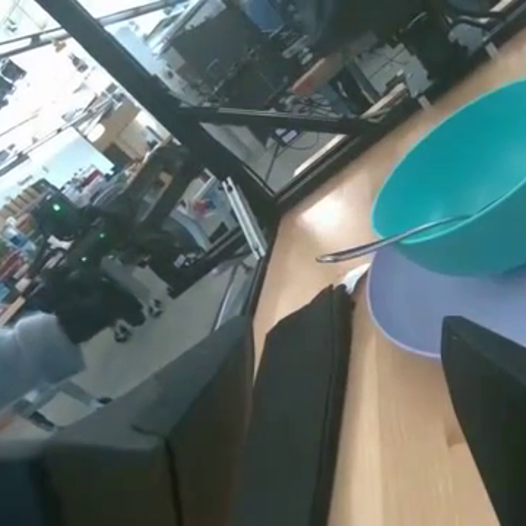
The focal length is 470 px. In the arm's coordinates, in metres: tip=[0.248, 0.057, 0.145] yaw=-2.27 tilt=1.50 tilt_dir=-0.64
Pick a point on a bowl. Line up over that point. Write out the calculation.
Bowl: at (497, 174)
Spot straight below the gripper: right of the image
Offset right in the image: about 0.078 m, after correcting for the viewing angle (in raw pixels, the point is left of the landing spot)
Offset up in the image: about 0.260 m
Image right, in the arm's axes = (cos(yaw), sin(yaw)) = (cos(-2.27), sin(-2.27)) = (-0.644, -0.765)
Image up, in the arm's axes = (-sin(yaw), cos(yaw)) = (0.765, -0.644)
Move = offset right * image right + offset up * image up = 0.078 * (-0.644, -0.765) + 0.260 * (0.765, -0.644) = (0.149, -0.227) m
Goal = tip + move = (0.248, 0.057) + (0.149, -0.227) = (0.397, -0.170) m
Distance to move = sqrt(0.149^2 + (-0.227)^2) = 0.272 m
Lined up to begin with (within 0.02 m)? 0.272 >= 0.02, so no
